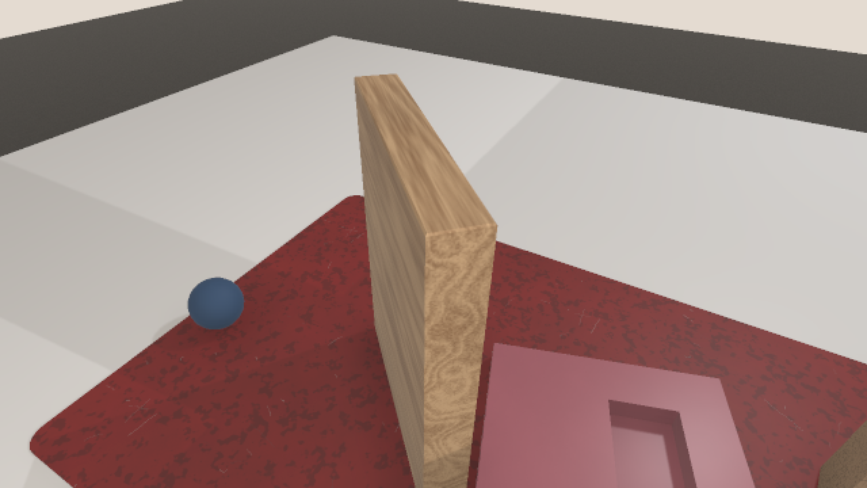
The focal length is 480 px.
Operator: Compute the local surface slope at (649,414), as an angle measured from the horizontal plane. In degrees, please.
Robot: 88
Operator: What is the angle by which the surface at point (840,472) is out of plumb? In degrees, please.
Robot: 0
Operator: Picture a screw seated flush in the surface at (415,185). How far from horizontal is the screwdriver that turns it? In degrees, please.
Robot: 90
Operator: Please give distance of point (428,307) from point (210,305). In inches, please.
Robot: 10
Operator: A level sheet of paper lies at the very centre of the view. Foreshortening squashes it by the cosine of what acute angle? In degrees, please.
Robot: 52
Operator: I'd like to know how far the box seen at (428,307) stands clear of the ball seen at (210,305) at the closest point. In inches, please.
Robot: 4
